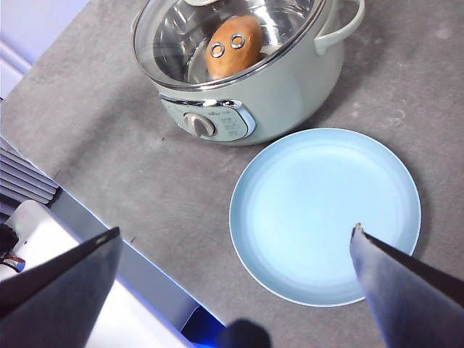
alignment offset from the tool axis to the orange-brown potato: left: 0.3 centimetres / up: 5.5 centimetres
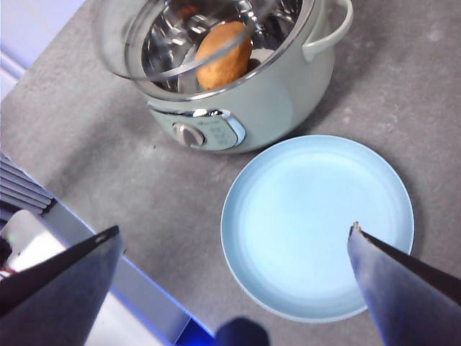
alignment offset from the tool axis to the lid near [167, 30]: left: 9.3 centimetres / up: 9.1 centimetres
